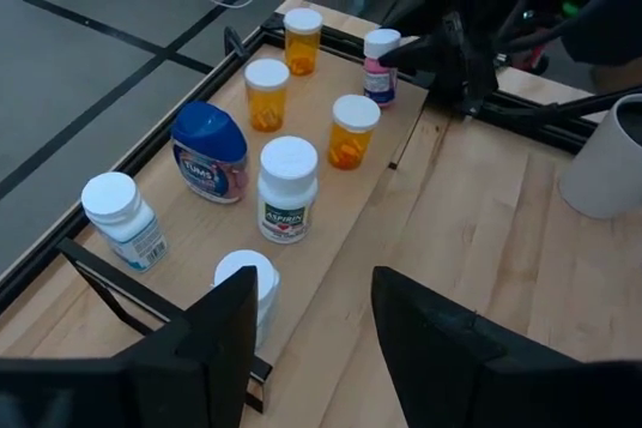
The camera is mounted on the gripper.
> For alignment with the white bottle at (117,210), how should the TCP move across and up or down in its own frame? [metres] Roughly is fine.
The alignment correction needed for the white bottle at (117,210) in the gripper's own frame is 0.13 metres to the left and 0.03 metres down.
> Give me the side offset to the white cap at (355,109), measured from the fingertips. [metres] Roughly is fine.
0.06 metres to the right to line up with the white cap at (355,109).
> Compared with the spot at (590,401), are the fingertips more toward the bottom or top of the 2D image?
The fingertips are nearer the top of the 2D image than the spot at (590,401).
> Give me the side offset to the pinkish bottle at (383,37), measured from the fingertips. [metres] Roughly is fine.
0.09 metres to the right to line up with the pinkish bottle at (383,37).
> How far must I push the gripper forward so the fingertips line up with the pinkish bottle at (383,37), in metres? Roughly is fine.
I'd say 0.36 metres.
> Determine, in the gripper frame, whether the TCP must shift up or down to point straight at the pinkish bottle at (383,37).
In the gripper's frame, the vertical direction toward the pinkish bottle at (383,37) is up.
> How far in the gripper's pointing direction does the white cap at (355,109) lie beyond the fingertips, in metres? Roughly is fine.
Estimated 0.28 metres.
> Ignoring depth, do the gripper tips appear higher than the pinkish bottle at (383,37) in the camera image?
No.
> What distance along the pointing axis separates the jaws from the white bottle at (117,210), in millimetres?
Roughly 165 millimetres.
